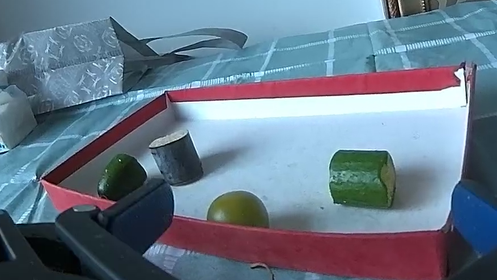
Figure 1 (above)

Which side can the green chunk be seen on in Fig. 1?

right

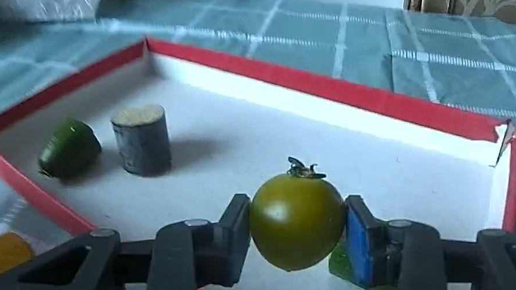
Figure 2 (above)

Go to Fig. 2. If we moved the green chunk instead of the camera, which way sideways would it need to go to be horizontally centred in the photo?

right

